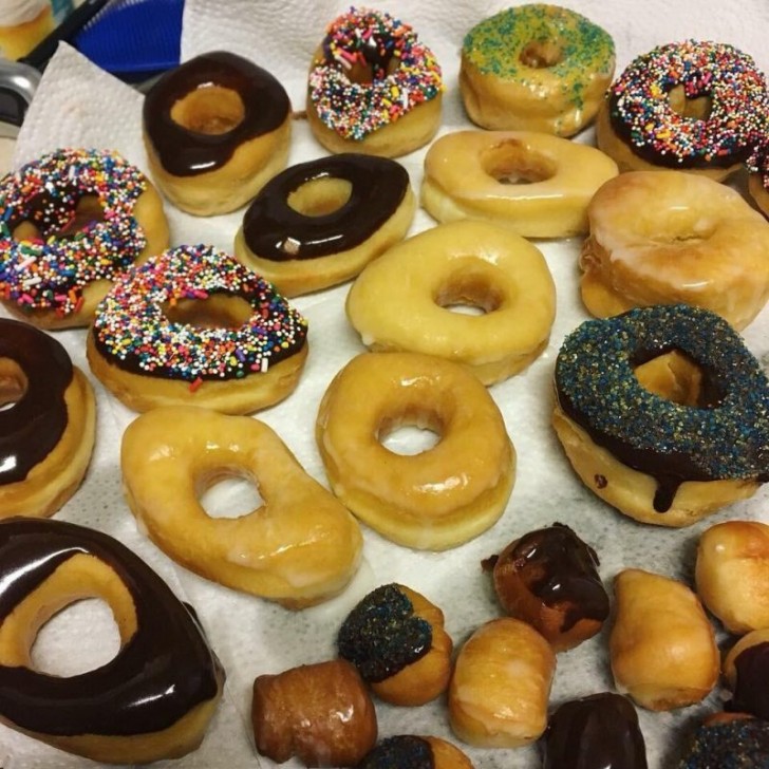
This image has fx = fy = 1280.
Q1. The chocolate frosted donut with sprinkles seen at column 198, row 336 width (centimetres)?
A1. 9.2 cm

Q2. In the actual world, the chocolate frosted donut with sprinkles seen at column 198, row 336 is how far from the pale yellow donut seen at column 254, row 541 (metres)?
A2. 0.100 m

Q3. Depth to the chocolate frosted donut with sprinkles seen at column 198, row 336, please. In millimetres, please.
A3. 544 mm

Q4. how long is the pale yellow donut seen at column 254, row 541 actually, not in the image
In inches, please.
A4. 4.1 in

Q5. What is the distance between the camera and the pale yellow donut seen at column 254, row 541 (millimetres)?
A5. 493 mm

